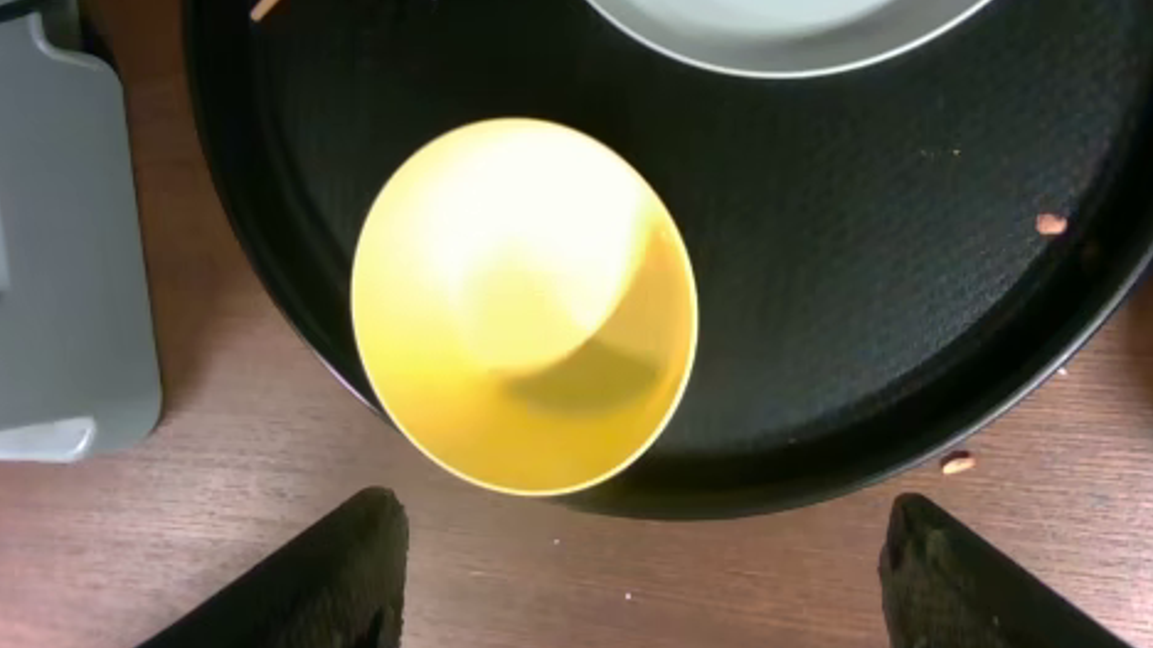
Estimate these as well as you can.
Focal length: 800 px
gripper aperture needed for the yellow bowl? (Unit: centimeters) Digits only. 11.3
